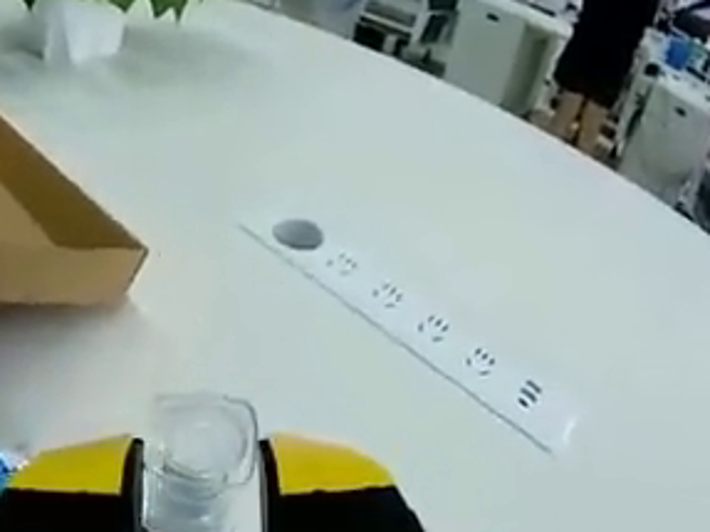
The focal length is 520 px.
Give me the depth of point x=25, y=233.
The camera is 295 millimetres from point x=25, y=233.

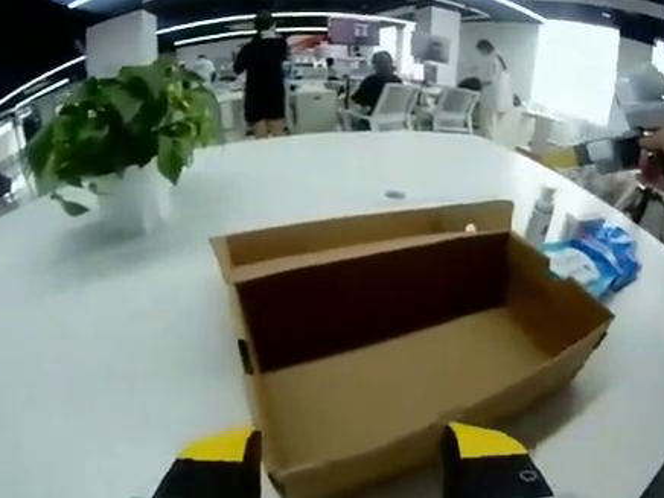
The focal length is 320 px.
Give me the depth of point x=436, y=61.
The camera is 3287 millimetres from point x=436, y=61.

